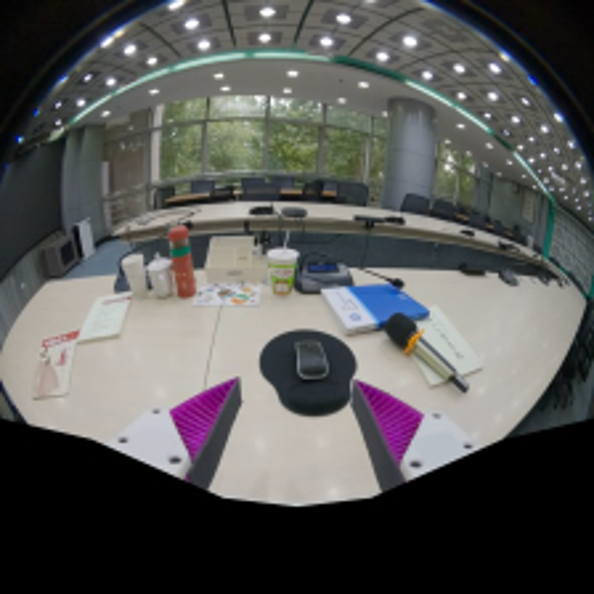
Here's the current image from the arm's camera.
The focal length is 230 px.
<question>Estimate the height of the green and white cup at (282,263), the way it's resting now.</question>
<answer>5.4 inches</answer>
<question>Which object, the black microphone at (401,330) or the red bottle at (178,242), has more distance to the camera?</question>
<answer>the red bottle</answer>
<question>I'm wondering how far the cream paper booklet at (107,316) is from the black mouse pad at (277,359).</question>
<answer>22.0 inches</answer>
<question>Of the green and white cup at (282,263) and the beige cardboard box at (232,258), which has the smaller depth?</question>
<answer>the green and white cup</answer>
